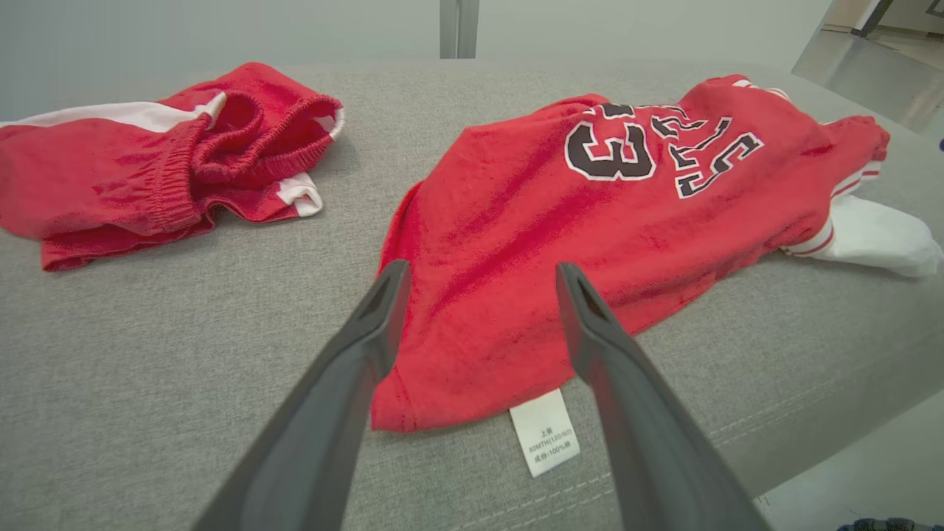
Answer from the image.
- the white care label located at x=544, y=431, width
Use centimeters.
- 2.6 cm
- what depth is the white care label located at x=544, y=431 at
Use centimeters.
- 16.6 cm
